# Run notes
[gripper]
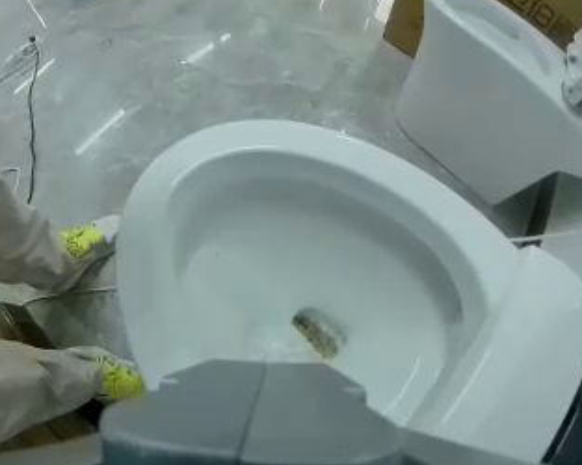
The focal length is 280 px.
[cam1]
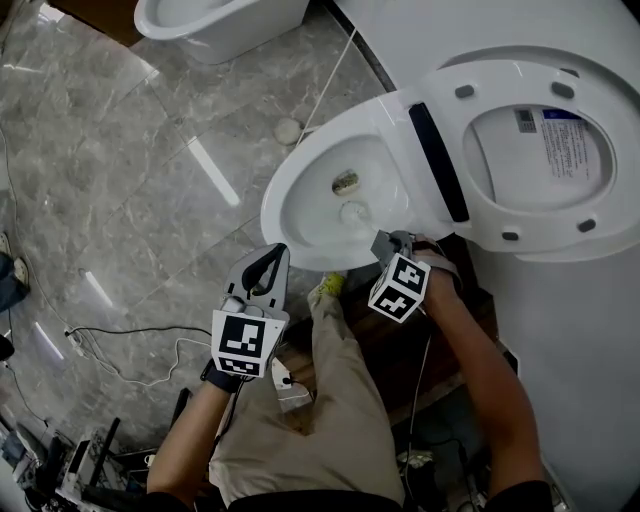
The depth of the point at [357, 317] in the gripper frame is 43 cm.
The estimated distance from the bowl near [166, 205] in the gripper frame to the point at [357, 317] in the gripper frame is 33 cm.
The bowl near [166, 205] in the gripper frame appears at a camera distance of 27 cm.
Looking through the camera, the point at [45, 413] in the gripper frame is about 29 cm away.
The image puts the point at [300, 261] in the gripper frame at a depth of 41 cm.
